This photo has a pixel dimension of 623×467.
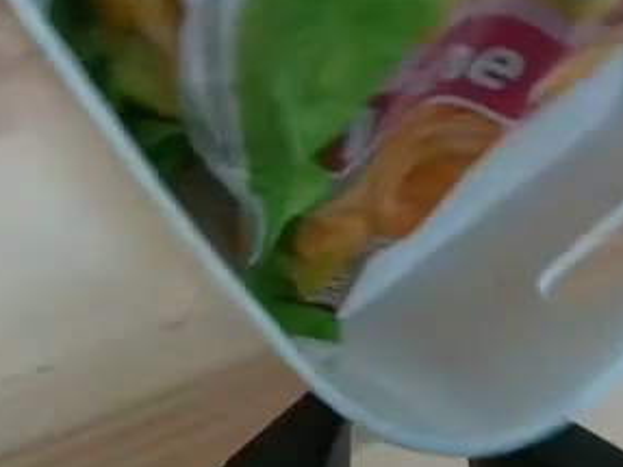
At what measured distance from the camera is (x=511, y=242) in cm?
16.1

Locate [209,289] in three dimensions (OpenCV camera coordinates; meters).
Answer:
(-0.021, 0.012, 0.150)

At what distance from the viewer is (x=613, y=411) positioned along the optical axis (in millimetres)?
175

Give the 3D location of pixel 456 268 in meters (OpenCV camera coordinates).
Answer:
(0.032, 0.008, 0.155)

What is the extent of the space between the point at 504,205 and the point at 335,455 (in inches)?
3.96

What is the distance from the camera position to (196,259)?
0.486 ft

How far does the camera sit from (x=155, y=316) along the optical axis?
0.147m

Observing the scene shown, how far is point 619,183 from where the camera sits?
17.2cm

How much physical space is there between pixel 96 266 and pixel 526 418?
3.67 inches

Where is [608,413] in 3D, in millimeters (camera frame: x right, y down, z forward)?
(77, 46, 175)

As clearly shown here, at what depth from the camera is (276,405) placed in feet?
0.497

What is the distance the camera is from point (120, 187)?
14.6 cm

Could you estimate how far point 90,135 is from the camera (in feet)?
0.479

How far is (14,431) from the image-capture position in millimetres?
137
